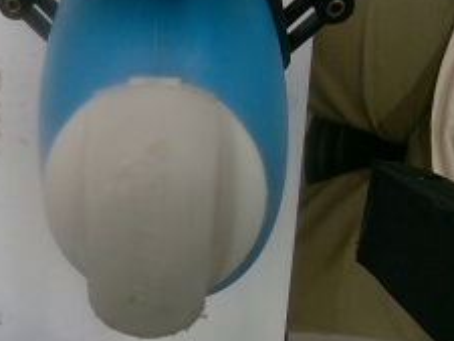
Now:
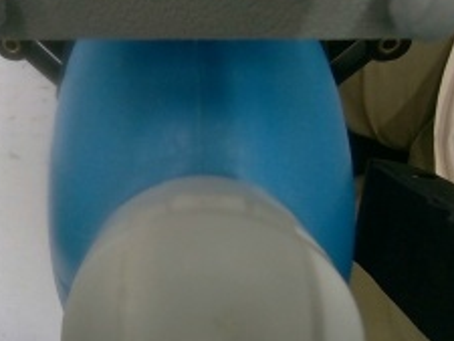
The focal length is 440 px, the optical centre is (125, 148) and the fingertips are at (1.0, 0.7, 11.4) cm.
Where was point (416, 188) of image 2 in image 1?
[401, 139]
